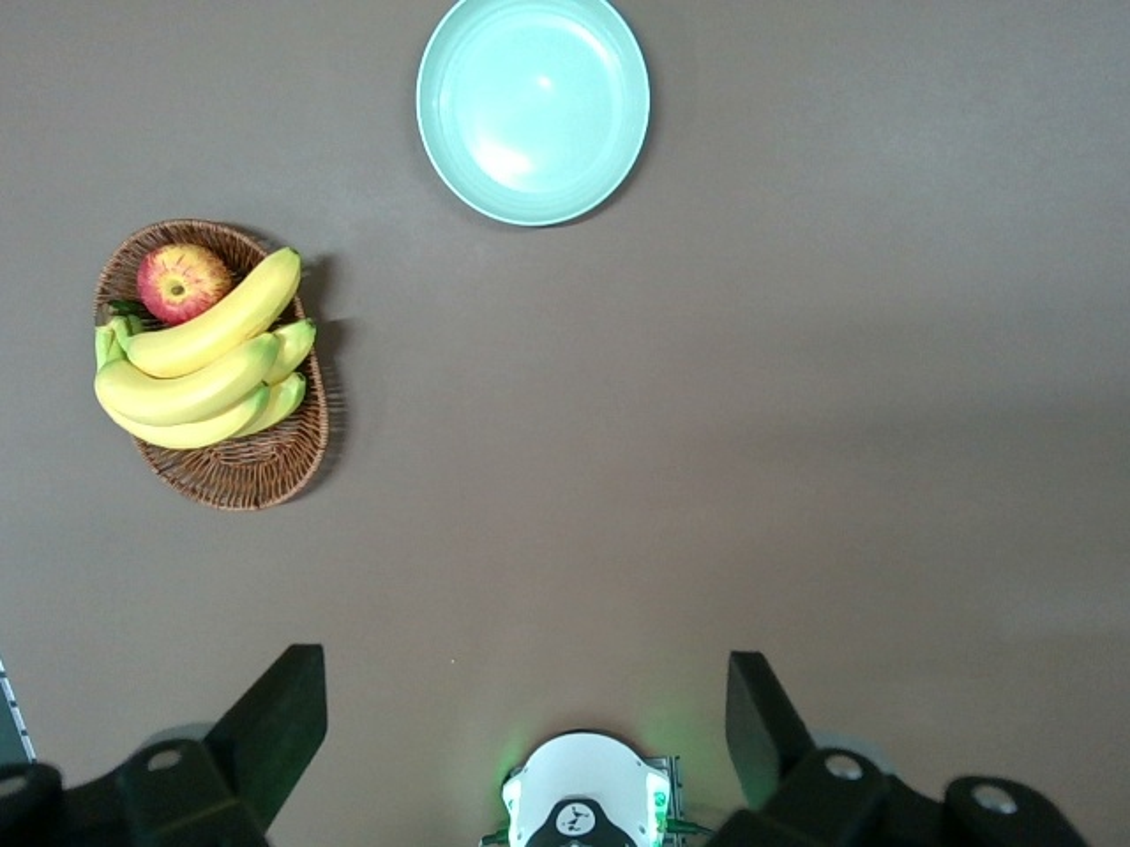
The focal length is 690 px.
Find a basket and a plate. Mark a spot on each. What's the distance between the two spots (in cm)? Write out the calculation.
Basket: at (253, 472), depth ≈ 68.9 cm
Plate: at (532, 87), depth ≈ 59.1 cm
Gap across the image ≈ 44.5 cm
Depth gap = 68.9 − 59.1 = 9.8 cm
Straight-line distance = √(gap across the image² + depth gap²) = √(44.5² + 9.8²) = 45.6 cm
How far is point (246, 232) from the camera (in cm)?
63.8
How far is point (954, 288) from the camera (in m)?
0.620
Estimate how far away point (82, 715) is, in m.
0.788
